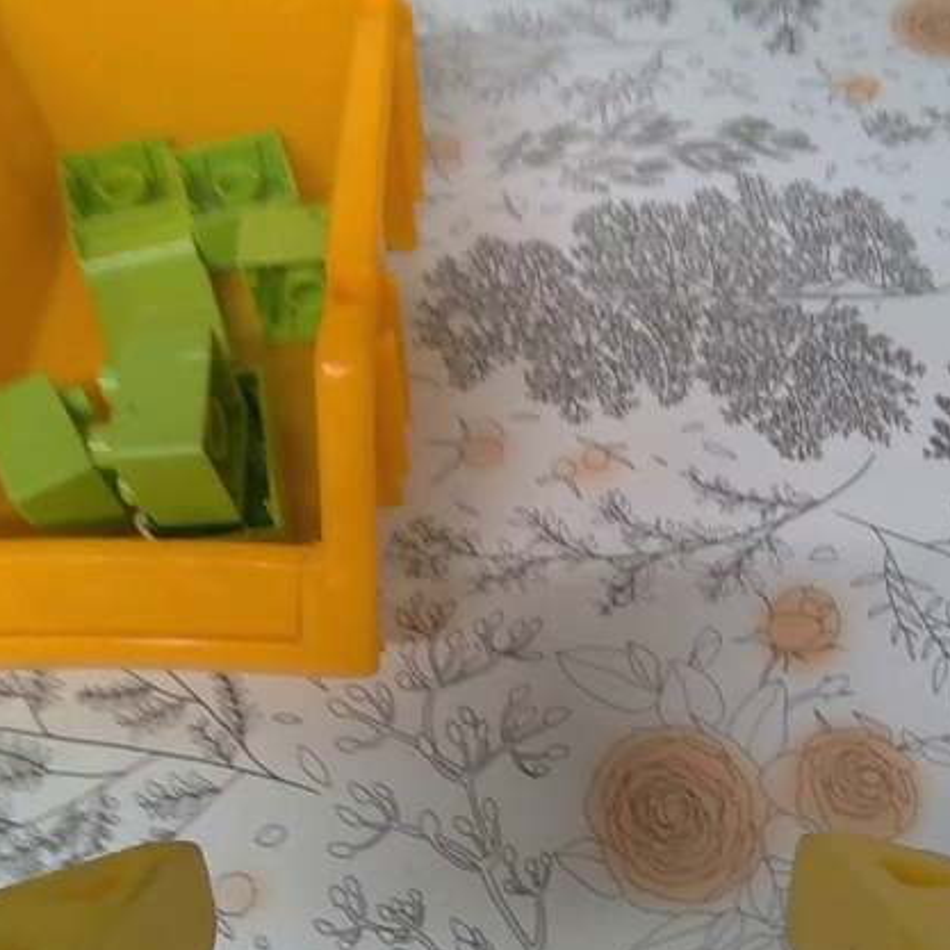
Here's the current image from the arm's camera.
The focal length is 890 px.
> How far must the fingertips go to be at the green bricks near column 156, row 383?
roughly 13.1 cm
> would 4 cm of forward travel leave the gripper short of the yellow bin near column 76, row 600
yes
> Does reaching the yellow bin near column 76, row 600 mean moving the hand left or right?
Easy: left.
